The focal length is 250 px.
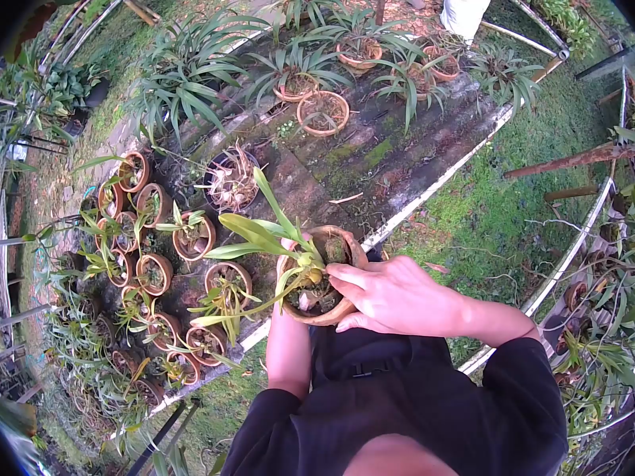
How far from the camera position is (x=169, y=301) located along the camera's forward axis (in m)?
0.785

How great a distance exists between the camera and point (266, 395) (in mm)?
323

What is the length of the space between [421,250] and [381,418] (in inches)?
49.64

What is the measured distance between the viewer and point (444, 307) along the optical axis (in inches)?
9.20

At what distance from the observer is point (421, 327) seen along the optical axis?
0.773 ft

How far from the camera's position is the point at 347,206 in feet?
2.373

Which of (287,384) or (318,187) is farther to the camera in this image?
(318,187)

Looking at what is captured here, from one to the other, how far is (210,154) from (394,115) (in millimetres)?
629

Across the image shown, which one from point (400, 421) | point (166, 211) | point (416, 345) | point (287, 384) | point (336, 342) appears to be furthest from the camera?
point (166, 211)

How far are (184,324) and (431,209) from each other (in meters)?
1.384

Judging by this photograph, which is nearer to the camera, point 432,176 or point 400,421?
point 400,421

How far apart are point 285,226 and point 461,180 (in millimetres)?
1375

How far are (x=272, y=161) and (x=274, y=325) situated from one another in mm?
512

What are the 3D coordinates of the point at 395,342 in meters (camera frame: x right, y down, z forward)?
(0.124, 0.166, 0.350)

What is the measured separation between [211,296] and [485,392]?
23.99 inches

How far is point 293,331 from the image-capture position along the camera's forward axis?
0.417 m

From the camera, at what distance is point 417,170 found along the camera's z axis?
2.347 ft

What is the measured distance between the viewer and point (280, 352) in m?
0.397

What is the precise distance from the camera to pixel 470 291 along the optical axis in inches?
52.29

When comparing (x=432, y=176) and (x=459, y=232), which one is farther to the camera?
(x=459, y=232)

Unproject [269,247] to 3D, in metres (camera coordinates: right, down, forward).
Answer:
(-0.056, 0.011, 0.286)

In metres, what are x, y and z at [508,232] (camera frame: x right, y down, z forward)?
(1.291, -0.050, 1.281)

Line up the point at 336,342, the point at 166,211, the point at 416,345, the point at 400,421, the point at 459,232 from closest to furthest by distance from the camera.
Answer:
the point at 400,421, the point at 416,345, the point at 336,342, the point at 166,211, the point at 459,232
